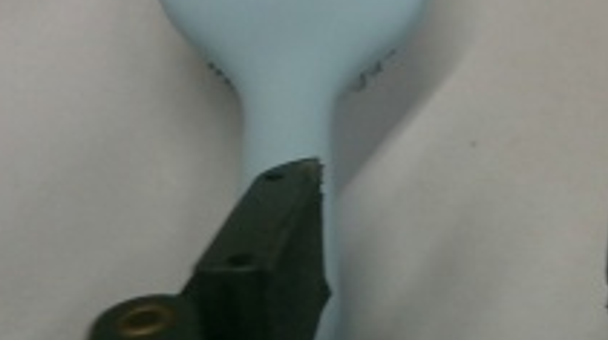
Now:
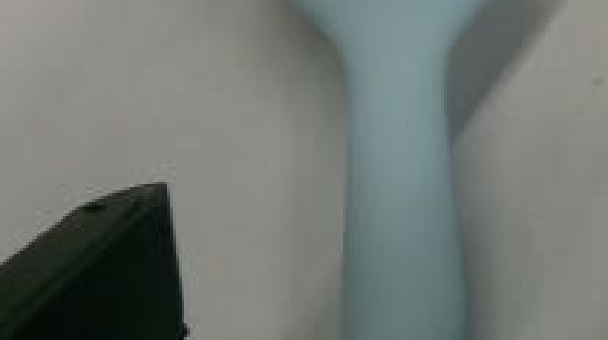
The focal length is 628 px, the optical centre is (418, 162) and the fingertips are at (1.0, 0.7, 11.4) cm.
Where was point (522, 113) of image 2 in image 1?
[405, 168]
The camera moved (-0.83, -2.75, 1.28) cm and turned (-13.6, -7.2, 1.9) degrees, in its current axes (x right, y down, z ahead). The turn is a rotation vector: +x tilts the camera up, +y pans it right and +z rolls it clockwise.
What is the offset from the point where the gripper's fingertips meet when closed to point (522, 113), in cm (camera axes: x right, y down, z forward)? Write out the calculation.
Same point in image 1: (405, 168)
Lens distortion: small
With the camera's turn undone = (405, 168) rotated by (13.6, 7.2, -1.9) degrees = (483, 15)
Disparity in y = 15 − 113 = -98 px
Pixels from centre = 15 − 162 = -147 px
Depth = (focal length × move down − pixels from centre × move ahead) ÷ disparity = (628 × (-2.75) − (-147) × 1.28) ÷ (-98) = (-1727 − (-188.16)) ÷ (-98) = -1538.84 ÷ (-98) = 15.7 cm
Right of the camera = (x − centre x) × depth ÷ focal length = (522 − 418) × 15.7 ÷ 628 = 2.6 cm
Down from the camera = (y − centre y) × depth ÷ focal length = (113 − 162) × 15.7 ÷ 628 = -1.2 cm
Offset = (right, down, depth) − fingertips = (2.6, -1.2, 15.7) − (1.0, 0.7, 11.4) = (1.6, -1.9, 4.3) cm
If I closed now, would that point be between the fingertips? no
